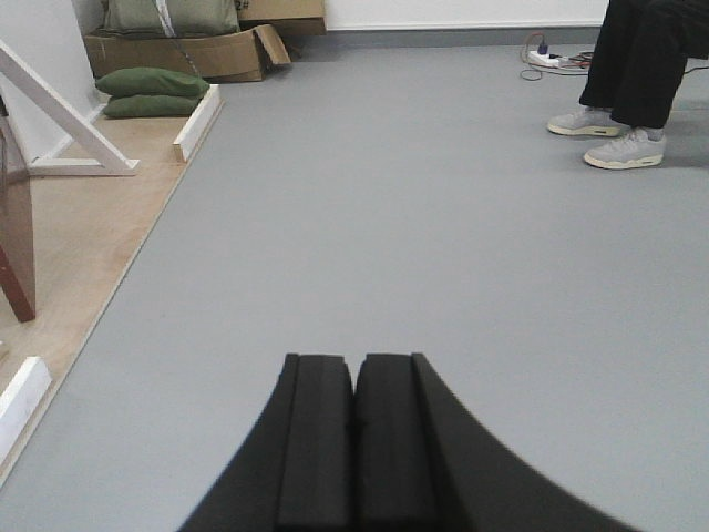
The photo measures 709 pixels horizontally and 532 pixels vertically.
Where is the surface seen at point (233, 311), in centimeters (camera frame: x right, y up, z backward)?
(-32.1, -17.4, -146.4)

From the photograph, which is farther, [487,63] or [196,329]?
[487,63]

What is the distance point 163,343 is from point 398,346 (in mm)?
586

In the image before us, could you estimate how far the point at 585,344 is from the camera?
1.33 m

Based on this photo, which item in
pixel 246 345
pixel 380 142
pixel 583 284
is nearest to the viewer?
pixel 246 345

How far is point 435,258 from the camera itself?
1.63 meters

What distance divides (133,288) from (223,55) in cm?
167.7

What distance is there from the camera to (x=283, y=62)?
2.98m

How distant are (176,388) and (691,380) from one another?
3.811 ft

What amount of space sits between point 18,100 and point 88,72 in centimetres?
56.4

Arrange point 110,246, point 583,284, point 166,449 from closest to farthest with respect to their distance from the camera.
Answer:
point 166,449 < point 583,284 < point 110,246

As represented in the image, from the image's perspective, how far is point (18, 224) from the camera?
1622 mm

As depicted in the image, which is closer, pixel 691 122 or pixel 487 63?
pixel 691 122

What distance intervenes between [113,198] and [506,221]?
1350 millimetres

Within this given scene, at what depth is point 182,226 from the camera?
181.0cm

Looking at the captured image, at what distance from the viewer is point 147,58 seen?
284.9 cm

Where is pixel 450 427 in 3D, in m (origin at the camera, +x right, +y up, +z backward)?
(0.019, -0.036, -0.111)

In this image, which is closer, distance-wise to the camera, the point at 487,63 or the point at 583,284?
the point at 583,284

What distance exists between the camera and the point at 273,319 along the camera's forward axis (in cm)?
143.2

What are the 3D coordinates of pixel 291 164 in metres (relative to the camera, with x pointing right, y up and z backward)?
(-0.241, 0.323, -2.146)

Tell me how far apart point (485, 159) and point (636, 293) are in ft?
2.77

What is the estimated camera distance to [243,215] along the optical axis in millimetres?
1850

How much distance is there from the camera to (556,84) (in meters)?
2.79
